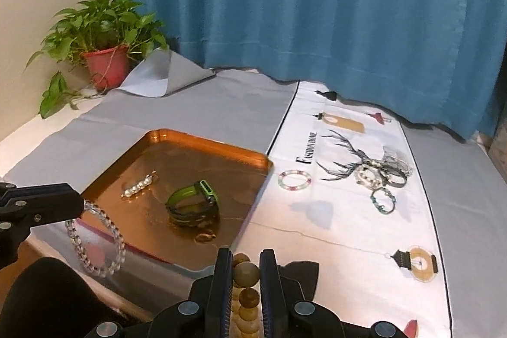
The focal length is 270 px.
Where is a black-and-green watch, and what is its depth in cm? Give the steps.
Position in the image: (186, 215)
Opposite edges: (169, 215), (216, 195)
Apparent span = sqrt((216 - 169)^2 + (215 - 195)^2) = 51 px
Physical span ≈ 6.8 cm
Depth = focal length * physical span / apparent span = 270 * 6.8 / 51 = 36.0 cm
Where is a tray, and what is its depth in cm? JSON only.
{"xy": [181, 159], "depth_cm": 46.6}
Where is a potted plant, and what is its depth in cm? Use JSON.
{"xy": [104, 35], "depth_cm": 60.0}
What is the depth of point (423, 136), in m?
0.616
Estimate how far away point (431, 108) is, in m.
0.578
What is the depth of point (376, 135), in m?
0.583
